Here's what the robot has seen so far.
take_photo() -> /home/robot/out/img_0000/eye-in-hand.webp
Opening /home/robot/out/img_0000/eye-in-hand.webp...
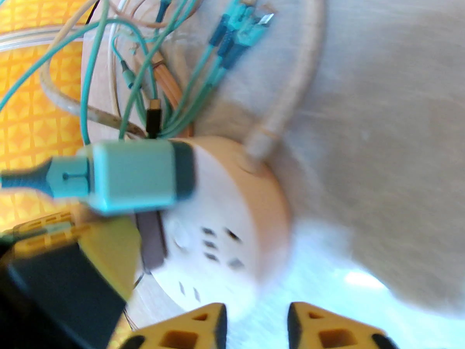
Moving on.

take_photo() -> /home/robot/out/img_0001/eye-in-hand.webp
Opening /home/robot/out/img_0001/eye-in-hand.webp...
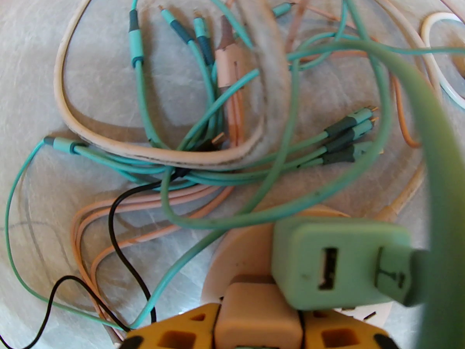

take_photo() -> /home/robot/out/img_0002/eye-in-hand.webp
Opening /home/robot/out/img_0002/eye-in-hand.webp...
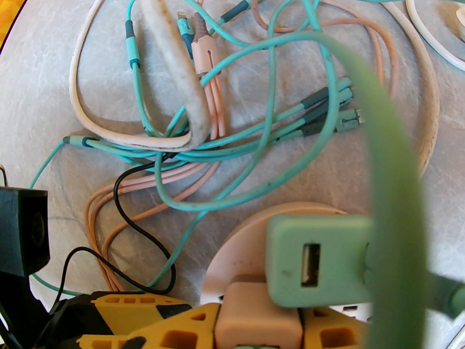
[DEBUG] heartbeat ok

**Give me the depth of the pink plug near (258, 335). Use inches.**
2.4

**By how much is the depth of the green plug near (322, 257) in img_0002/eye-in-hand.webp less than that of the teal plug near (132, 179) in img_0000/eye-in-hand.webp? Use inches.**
1.0

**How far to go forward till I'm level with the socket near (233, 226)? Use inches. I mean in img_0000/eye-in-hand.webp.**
0.9

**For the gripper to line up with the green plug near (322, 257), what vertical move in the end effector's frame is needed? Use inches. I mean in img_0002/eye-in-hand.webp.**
up by 1.5

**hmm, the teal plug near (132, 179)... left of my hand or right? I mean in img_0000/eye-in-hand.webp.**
left

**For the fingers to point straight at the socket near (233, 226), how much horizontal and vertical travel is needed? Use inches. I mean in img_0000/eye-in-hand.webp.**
left by 0.3, up by 0.8

